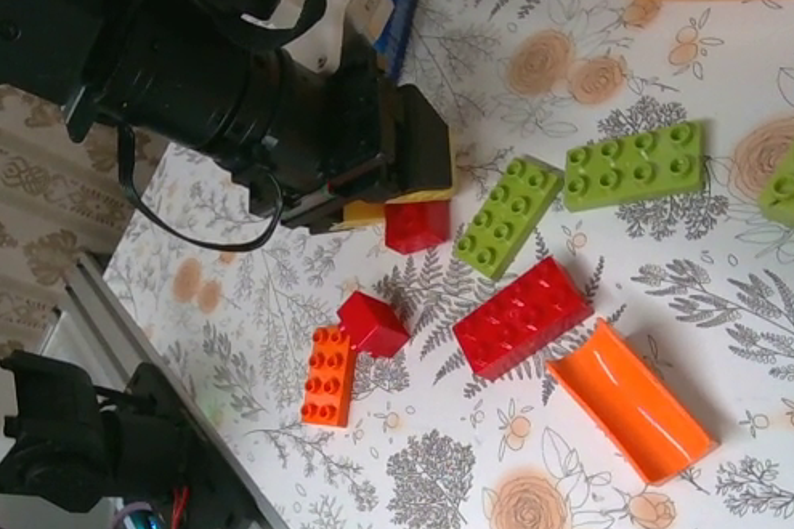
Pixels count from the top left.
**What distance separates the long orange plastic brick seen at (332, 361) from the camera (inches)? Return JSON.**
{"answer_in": 15.6}

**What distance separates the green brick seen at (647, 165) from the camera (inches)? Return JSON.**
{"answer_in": 11.4}

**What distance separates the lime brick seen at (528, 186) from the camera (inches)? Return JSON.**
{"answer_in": 13.1}

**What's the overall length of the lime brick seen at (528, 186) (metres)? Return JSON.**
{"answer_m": 0.062}

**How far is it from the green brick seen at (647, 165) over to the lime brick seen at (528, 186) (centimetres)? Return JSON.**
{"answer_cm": 6.1}

